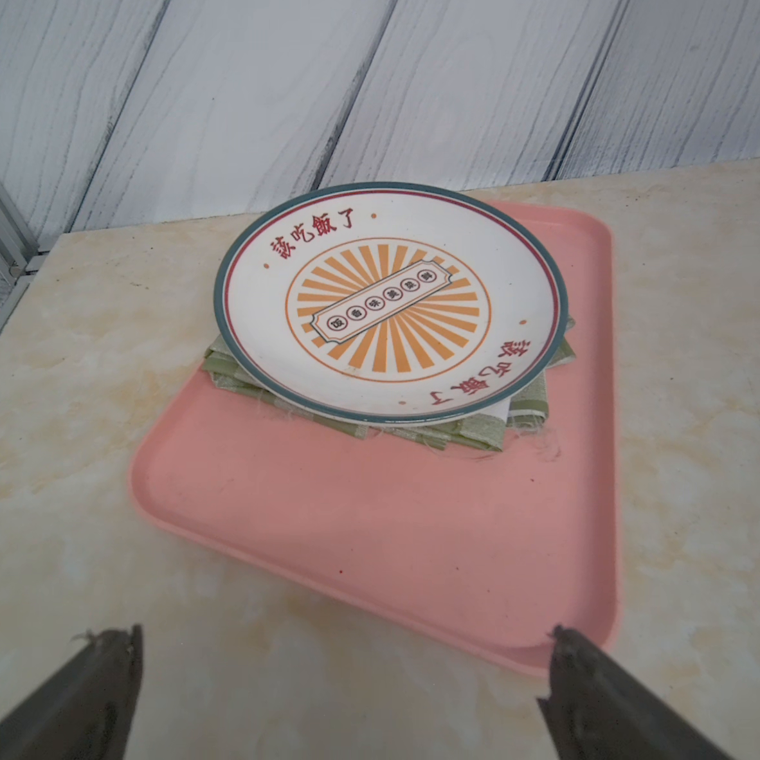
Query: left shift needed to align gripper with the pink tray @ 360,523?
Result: nope
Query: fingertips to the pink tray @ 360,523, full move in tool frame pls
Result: 17 mm to the right, 49 mm down, 88 mm forward
